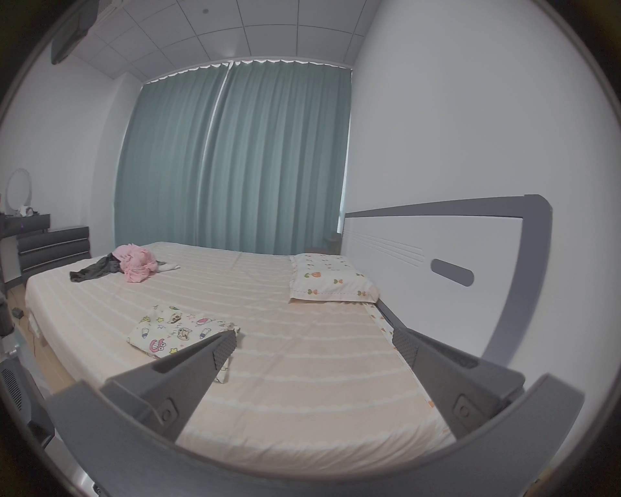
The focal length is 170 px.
Which object lies further away from the lens, the spot at 241,280 or the spot at 349,347?
Answer: the spot at 241,280
How far away does the spot at 203,138 sit from the point where this was shot, in cm?
Answer: about 157 centimeters
what is distance between the spot at 241,280 and the spot at 315,266
Answer in cm.
Answer: about 43 centimeters
Depth-wise, which is further back, the spot at 278,142 or the spot at 315,266?
Answer: the spot at 278,142
For the log: distance between the spot at 288,141 and the spot at 203,138, in cm?
Answer: about 103 centimeters
Depth estimate for the spot at 288,141, please. Answer in cm.
Answer: about 167 centimeters
